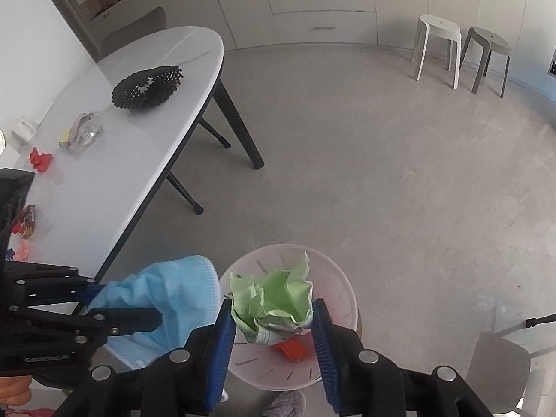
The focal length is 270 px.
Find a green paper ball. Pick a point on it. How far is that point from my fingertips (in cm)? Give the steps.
Where the fingertips would meet: at (273, 313), depth ~ 12.9 cm
Green paper ball: at (273, 302), depth ~ 10.4 cm
Forward = object depth - fingertip depth = 10.4 - 12.9 = -2.5 cm
Right of the fingertips ~ 0.0 cm
Down from the fingertips ~ -1.2 cm
Straight-line distance = sqrt(forward**2 + right**2 + down**2) = sqrt((-2.5)**2 + 0.0**2 + (-1.2)**2) = 2.8 cm
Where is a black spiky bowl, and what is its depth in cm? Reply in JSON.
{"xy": [147, 87], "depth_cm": 33.5}
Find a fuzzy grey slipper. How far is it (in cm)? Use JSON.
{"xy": [283, 405], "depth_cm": 73.9}
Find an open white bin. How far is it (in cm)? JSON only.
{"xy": [337, 285], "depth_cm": 44.1}
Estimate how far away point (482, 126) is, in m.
1.06
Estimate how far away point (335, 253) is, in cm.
97.7
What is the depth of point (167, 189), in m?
1.33
